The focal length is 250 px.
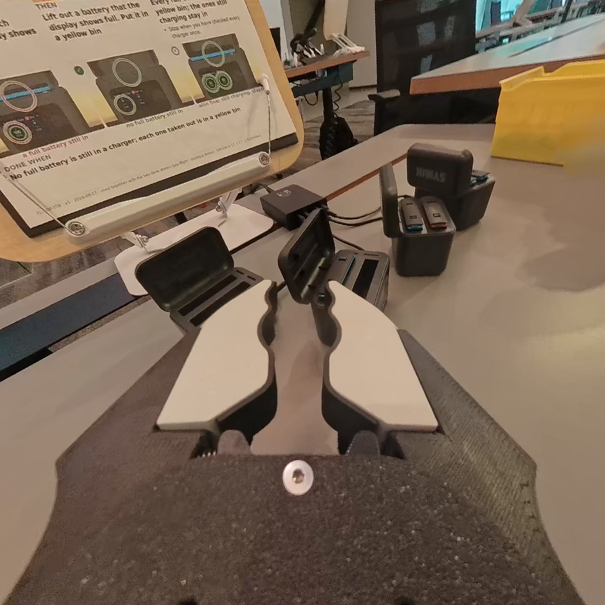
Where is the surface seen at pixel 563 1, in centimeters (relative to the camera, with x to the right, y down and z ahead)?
(379.9, -437.1, 368.9)

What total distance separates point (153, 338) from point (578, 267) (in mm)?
409

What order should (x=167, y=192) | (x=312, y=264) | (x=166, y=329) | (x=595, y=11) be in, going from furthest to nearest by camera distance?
1. (x=595, y=11)
2. (x=166, y=329)
3. (x=167, y=192)
4. (x=312, y=264)

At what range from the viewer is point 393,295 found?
9.70 inches

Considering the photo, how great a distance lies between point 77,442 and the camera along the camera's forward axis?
16.8cm

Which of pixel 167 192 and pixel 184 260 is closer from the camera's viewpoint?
pixel 184 260

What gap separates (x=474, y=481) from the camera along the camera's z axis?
0.173 ft

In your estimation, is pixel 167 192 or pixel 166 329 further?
pixel 166 329

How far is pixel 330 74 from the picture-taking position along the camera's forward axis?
5.650 ft

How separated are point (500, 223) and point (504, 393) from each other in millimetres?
226

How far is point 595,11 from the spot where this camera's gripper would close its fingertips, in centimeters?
628.9

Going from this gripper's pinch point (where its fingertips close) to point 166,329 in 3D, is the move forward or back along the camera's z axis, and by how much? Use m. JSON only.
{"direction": "forward", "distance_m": 0.125}

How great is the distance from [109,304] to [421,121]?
4.099ft

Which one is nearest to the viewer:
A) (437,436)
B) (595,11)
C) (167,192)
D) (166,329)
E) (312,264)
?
(437,436)

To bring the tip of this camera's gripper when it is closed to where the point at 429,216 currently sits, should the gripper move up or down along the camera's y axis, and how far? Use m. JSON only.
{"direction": "up", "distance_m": 0.069}

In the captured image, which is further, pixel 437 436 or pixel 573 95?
pixel 573 95

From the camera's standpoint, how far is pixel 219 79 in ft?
0.874

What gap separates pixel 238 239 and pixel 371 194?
23.0 centimetres

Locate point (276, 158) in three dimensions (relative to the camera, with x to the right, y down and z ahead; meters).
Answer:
(-0.031, -0.173, 0.305)

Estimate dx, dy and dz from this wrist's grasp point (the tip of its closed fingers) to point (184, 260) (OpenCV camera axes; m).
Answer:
(-0.099, -0.026, 0.072)

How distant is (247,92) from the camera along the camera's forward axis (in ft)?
0.918

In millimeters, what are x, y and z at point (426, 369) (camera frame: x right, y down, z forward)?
(38, 21, 78)

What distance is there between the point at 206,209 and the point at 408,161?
8.130ft

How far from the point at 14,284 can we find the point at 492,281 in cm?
295.1

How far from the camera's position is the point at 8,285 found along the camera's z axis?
196.1 cm

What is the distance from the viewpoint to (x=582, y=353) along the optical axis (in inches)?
6.87

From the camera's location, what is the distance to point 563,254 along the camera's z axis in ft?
0.802
